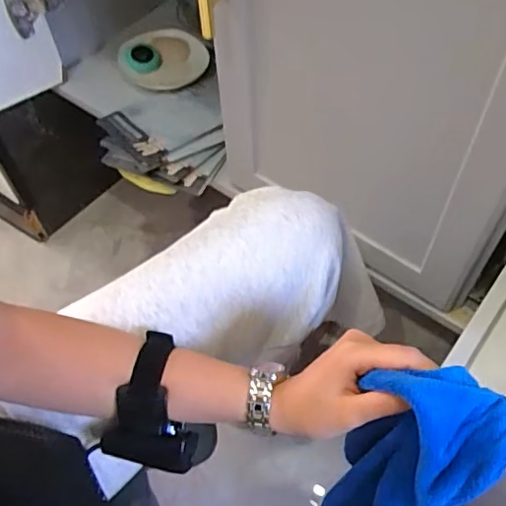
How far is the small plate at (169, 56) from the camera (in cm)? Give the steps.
Endpoints: (117, 60), (210, 60)
Physical size ≈ 13.6 cm
Apparent size = 210 - 117 = 93 px
Focal length ≈ 550 px
Distance = focal length · physical size / apparent size = 550 · 13.6 / 93 = 80.4 cm
